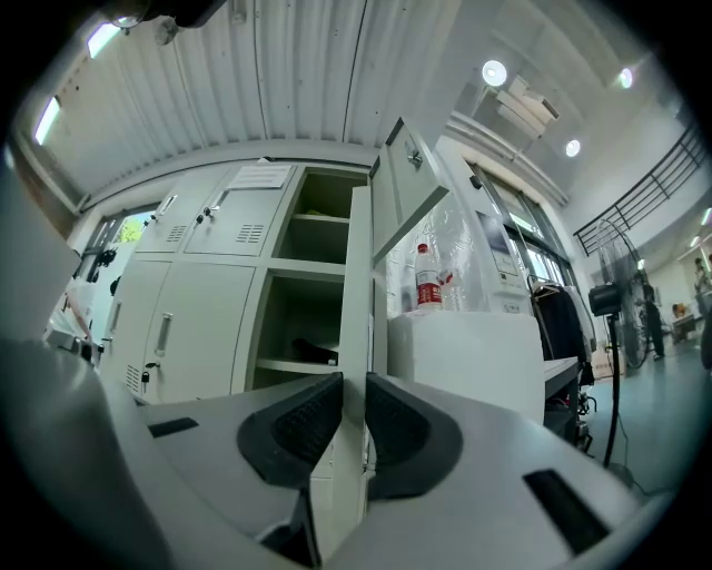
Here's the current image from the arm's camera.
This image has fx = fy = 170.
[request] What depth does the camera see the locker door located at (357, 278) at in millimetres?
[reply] From the lens, the locker door located at (357, 278) is about 128 millimeters away.
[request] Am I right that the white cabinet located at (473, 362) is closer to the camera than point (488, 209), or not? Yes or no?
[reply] yes
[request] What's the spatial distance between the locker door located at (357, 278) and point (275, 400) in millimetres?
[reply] Taking depth into account, the locker door located at (357, 278) and point (275, 400) are 94 millimeters apart.
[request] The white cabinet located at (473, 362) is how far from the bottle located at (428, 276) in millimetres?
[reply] The bottle located at (428, 276) and the white cabinet located at (473, 362) are 241 millimeters apart.
